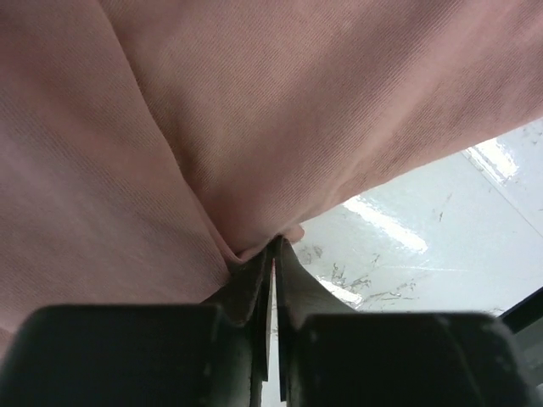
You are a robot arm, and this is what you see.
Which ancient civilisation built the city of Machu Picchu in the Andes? The Inca civilisation
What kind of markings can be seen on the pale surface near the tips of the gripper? Dark scuffs or smudges
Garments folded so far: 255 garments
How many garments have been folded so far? 255 garments
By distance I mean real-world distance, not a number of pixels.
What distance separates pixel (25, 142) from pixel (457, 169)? 0.155 metres.
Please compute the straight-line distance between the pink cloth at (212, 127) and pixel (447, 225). 0.127 metres.
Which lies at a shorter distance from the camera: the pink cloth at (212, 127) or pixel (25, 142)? Pixel (25, 142).
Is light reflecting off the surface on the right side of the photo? Yes, it is.
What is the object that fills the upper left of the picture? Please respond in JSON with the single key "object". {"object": "pink cloth"}
